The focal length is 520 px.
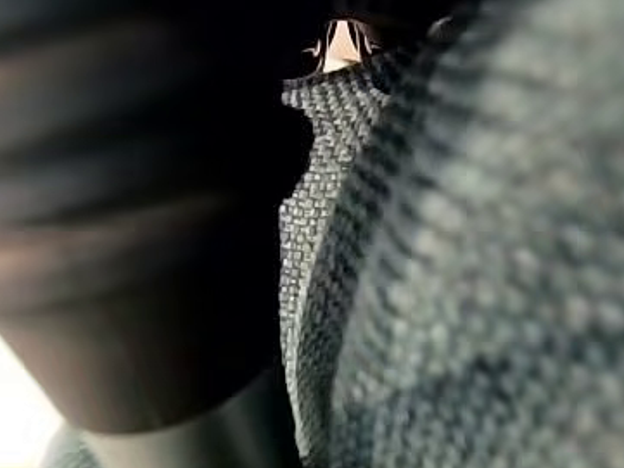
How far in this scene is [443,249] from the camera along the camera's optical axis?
6.6 centimetres

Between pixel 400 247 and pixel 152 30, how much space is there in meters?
0.040

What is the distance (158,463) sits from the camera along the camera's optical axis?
0.074 meters

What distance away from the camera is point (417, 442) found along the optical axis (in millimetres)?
64

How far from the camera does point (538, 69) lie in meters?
0.059

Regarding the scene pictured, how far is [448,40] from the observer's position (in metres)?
0.070

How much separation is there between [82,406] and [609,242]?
66mm

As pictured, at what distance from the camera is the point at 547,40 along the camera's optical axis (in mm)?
58

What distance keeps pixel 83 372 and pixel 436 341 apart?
0.143 feet

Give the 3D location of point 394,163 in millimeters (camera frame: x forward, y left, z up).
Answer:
(74, -12, 10)

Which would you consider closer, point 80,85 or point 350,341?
point 80,85

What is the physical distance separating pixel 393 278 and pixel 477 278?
0.013m

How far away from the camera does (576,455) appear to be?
51 mm

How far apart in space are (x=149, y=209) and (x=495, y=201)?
1.57 inches

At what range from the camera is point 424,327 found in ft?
0.217

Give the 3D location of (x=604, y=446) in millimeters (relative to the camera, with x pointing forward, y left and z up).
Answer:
(50, -29, -21)

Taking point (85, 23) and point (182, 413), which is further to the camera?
point (182, 413)

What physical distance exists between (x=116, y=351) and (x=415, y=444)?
3.8 centimetres

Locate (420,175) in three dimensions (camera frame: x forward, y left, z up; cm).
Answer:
(7.0, -1.5, 0.8)

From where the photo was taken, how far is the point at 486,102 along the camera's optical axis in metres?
0.063
